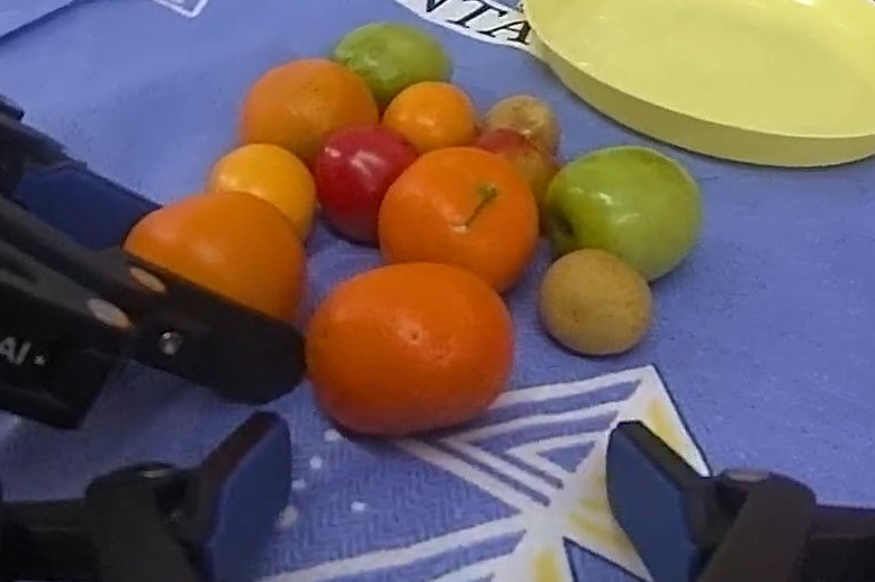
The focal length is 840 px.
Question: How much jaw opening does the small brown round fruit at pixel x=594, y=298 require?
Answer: Around 2.7 cm.

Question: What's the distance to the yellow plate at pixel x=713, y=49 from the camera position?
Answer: Around 34.9 cm.

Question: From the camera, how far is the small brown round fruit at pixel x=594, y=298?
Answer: Around 19.3 cm.

